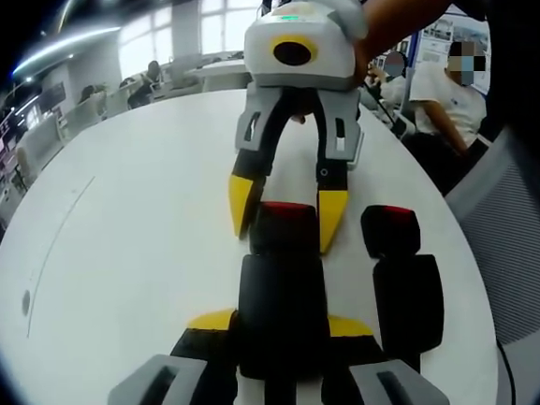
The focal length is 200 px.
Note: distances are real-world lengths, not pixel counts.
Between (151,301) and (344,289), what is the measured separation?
0.154m

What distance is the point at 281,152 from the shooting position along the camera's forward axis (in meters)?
0.269

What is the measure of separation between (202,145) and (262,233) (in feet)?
0.683

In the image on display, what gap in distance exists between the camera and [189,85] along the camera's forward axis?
7.679 ft

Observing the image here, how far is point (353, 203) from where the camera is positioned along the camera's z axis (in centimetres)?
20.1

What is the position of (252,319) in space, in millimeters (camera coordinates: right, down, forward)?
(-10, 62, 92)

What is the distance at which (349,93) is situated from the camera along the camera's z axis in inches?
5.37

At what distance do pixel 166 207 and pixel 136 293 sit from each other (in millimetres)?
98

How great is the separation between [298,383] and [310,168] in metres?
0.224

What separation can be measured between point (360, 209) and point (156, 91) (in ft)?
12.388

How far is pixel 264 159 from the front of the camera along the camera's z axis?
0.525 feet

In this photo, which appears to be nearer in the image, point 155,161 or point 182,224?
point 182,224

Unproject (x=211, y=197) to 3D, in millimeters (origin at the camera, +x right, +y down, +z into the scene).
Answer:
(-61, -6, 204)

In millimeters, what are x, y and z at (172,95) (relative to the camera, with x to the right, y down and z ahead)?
(-1464, -1647, 2429)

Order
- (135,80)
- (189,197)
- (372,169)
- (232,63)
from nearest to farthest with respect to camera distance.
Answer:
(189,197) < (372,169) < (232,63) < (135,80)

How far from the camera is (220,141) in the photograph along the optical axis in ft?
0.971

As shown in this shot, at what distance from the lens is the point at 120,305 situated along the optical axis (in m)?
0.115

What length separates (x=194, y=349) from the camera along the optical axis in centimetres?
6.1

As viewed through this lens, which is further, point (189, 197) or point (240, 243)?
point (189, 197)

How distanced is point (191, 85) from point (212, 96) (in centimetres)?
244.1

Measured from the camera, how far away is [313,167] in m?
0.244

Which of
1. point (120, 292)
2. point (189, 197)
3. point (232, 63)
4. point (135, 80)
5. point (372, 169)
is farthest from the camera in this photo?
point (135, 80)

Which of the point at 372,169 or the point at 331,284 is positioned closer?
the point at 331,284
